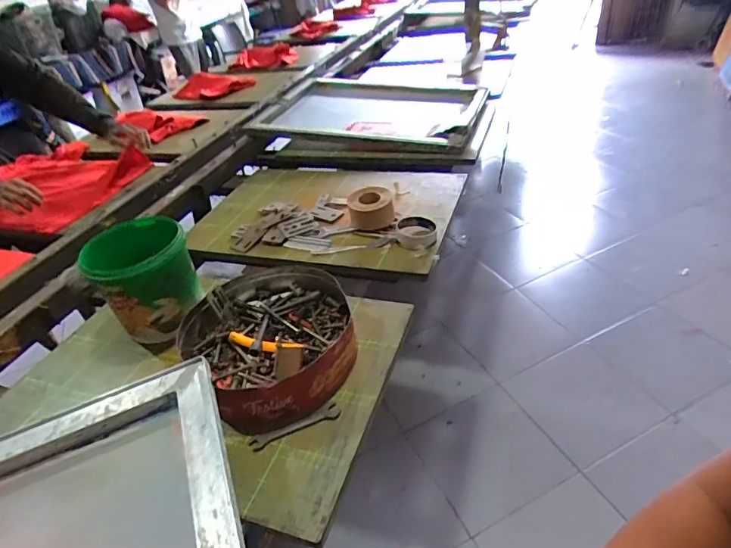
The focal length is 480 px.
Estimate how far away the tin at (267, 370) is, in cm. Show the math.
Edge pixels: (214, 388), (347, 299)
True size ≈ 24.9 cm
Apparent size = √((347 - 214)² + (388 - 299)²) = 160 px
Depth = focal length × true size / apparent size = 480 × 24.9 / 160 = 74.7 cm
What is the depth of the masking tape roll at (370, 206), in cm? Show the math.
Edge pixels: (347, 208), (394, 208)
True size ≈ 10.0 cm
Apparent size = 394 - 347 = 47 px
Depth = focal length × true size / apparent size = 480 × 10.0 / 47 = 102.1 cm
